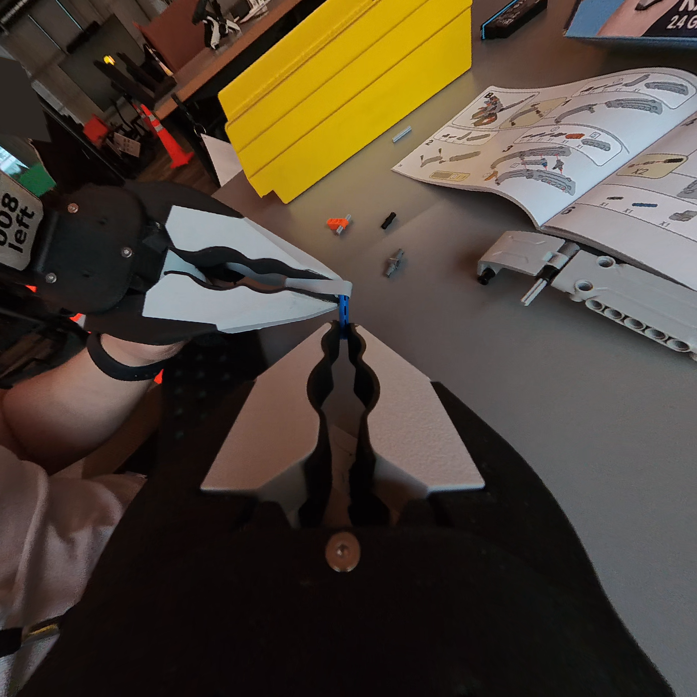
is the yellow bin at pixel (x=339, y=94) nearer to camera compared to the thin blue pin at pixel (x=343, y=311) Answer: no
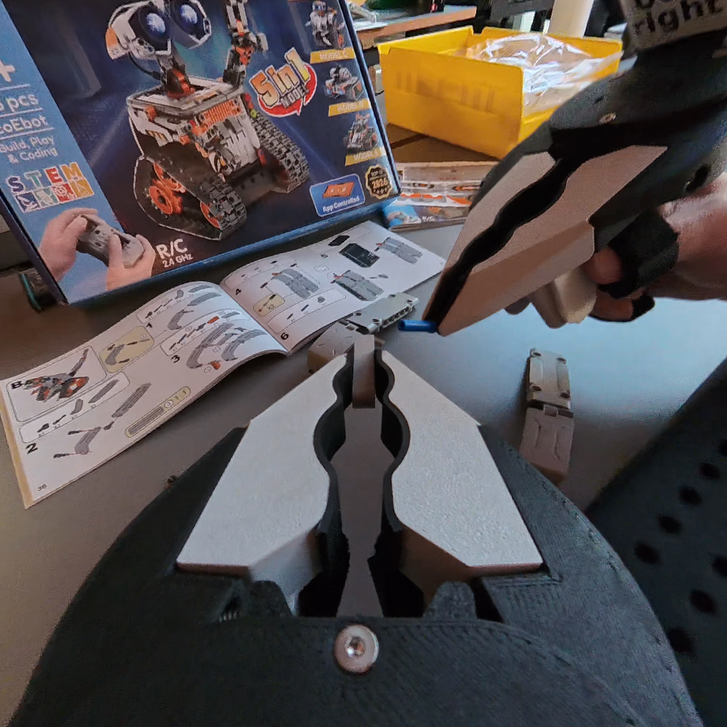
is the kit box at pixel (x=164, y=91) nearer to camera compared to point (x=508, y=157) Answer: no
